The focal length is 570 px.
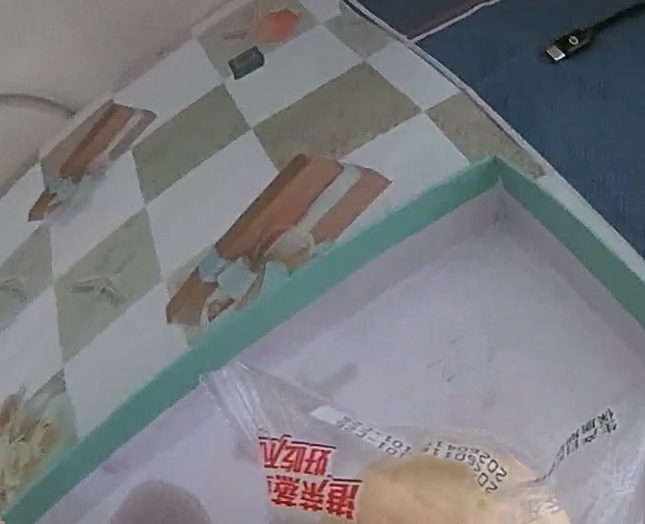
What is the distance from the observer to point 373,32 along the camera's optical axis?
11.64 inches

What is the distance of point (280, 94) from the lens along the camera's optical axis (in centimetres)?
29.2

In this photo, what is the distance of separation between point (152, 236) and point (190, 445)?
11.3cm

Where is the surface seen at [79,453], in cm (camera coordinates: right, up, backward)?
(-8.9, -6.1, -18.0)

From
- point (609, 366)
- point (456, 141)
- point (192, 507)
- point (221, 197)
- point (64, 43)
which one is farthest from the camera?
point (64, 43)

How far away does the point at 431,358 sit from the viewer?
0.175 meters

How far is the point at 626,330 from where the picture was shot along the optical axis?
149mm

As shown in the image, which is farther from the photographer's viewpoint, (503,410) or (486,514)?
(503,410)

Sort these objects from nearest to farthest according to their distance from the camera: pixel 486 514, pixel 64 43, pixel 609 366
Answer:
pixel 486 514
pixel 609 366
pixel 64 43

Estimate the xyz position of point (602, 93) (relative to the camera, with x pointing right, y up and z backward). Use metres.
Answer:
(0.114, 0.078, -0.217)

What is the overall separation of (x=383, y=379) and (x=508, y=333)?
0.043 m

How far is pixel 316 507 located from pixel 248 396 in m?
0.029

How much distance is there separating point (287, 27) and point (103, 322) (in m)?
0.203

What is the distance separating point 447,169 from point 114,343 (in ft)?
0.520

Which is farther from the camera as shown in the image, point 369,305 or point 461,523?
point 369,305

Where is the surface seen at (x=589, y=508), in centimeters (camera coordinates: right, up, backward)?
(4.0, -3.7, -7.4)

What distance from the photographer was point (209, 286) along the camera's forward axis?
23.3 cm

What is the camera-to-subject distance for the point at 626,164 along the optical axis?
0.192m

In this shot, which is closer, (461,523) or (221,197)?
(461,523)

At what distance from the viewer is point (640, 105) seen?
0.677 ft

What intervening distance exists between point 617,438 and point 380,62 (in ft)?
0.782

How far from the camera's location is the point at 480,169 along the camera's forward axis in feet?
0.583

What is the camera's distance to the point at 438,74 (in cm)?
25.4
